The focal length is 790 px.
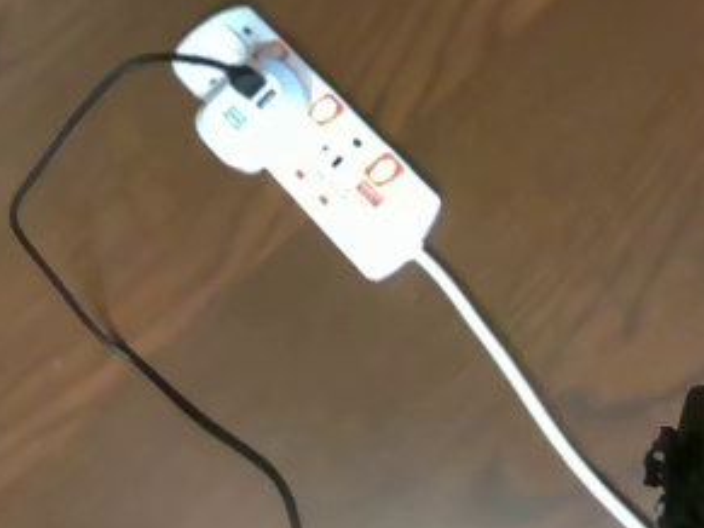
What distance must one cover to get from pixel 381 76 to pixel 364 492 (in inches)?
10.30

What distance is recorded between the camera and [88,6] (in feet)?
1.824

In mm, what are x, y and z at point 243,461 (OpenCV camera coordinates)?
(-70, 125, 507)

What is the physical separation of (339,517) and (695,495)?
428 mm

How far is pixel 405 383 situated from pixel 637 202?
0.570 ft

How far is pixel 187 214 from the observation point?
52.8 cm

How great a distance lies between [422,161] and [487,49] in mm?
82

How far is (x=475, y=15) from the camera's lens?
1.665 feet

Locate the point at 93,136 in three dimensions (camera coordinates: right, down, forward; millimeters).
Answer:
(-187, -91, 545)

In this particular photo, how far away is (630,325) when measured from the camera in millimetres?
477

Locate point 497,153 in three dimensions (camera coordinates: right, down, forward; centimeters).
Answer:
(8.8, -6.9, 49.7)

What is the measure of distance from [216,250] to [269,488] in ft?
0.507

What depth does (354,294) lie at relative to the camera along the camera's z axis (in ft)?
1.655

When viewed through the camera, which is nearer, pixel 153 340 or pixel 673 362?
pixel 673 362

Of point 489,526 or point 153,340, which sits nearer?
point 489,526

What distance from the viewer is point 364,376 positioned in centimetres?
49.9

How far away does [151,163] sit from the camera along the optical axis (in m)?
0.536

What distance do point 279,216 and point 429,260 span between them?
0.336 feet

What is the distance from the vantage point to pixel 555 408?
479 millimetres

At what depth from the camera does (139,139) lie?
538 mm
